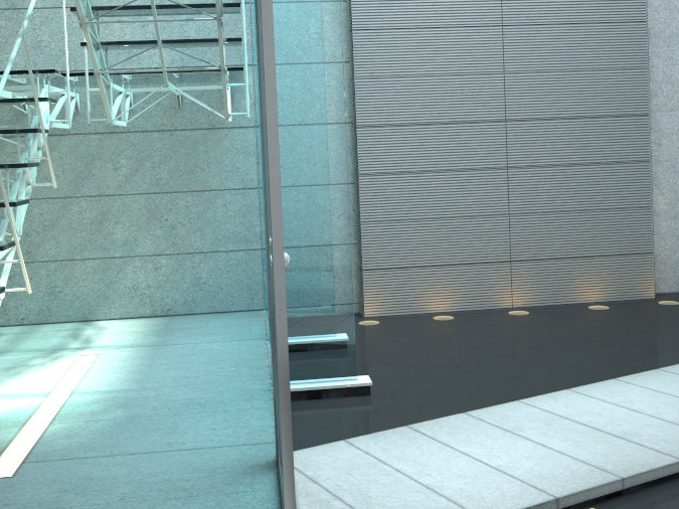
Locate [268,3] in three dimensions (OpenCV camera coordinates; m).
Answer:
(-0.17, -0.61, 2.13)

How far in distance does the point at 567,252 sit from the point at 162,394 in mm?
3057

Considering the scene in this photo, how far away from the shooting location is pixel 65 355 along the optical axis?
4.90 metres

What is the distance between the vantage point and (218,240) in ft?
19.3

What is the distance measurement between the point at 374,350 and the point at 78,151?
2.34 metres

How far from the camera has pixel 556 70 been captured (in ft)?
19.0

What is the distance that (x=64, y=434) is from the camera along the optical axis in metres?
3.55

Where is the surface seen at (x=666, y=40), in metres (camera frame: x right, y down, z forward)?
(2.26, -1.47, 6.04)

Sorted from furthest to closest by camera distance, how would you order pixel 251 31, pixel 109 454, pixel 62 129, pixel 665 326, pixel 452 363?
pixel 62 129 → pixel 665 326 → pixel 251 31 → pixel 452 363 → pixel 109 454

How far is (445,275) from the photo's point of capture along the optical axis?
5876mm

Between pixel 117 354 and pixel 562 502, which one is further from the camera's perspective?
pixel 117 354

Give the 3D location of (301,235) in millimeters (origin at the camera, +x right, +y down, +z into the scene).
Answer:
(-172, -85, 4026)

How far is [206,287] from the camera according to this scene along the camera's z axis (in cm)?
590

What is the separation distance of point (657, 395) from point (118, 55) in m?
3.83

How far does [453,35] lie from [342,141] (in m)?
2.07

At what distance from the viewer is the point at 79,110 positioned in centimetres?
567

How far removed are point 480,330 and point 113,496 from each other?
2889 millimetres

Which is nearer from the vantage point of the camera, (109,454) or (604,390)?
(109,454)

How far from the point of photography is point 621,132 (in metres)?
5.88

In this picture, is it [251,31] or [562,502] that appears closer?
[562,502]

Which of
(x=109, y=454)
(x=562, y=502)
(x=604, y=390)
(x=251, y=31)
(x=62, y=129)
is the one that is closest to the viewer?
(x=562, y=502)

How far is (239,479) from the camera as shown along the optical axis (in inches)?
118

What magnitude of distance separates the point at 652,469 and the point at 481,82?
3.37 metres
